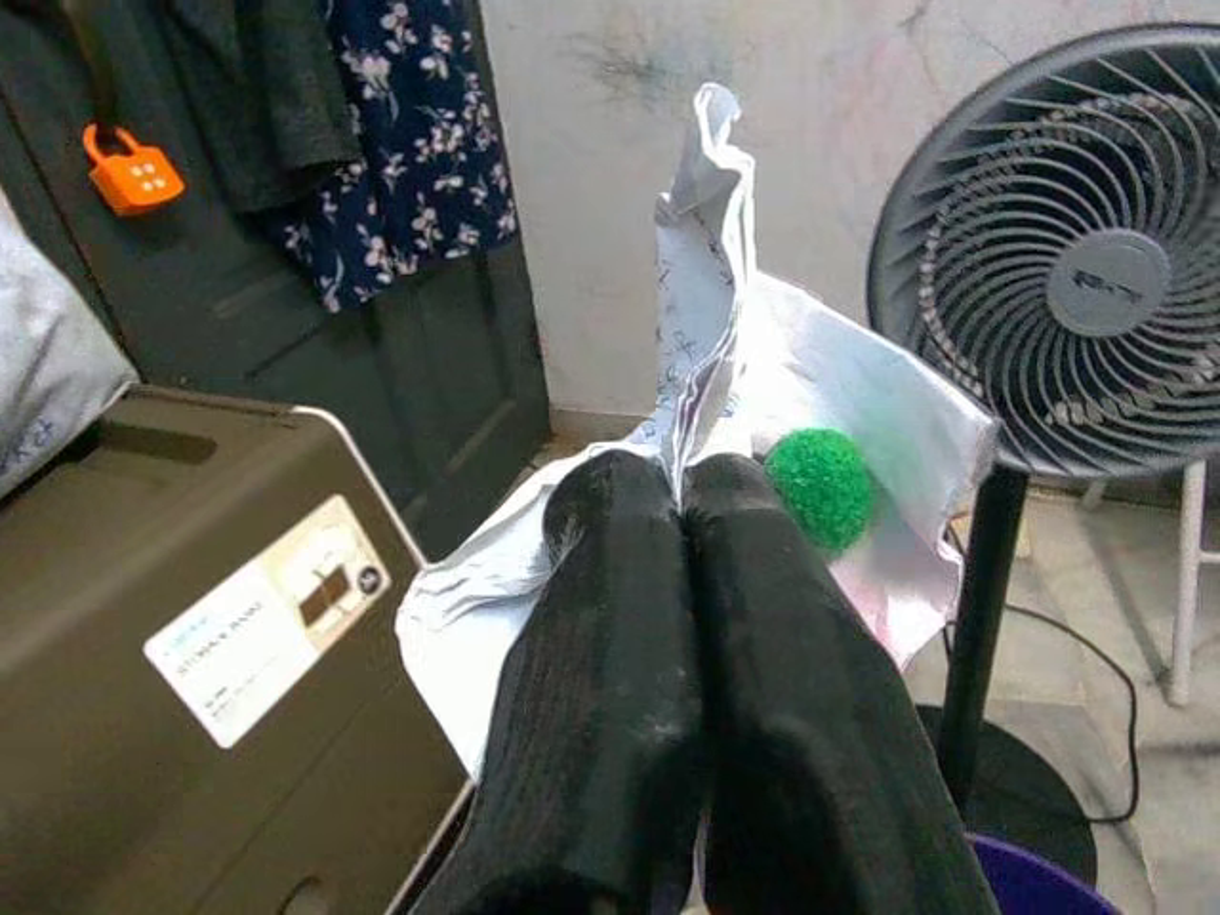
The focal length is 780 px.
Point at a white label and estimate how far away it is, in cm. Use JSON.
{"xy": [269, 622], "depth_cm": 30.8}
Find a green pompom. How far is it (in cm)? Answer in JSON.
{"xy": [824, 487], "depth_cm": 11.4}
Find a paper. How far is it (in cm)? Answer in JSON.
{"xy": [761, 420], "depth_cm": 12.2}
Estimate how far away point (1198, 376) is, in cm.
45.6
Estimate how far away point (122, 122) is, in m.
0.735
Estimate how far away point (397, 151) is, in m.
1.038
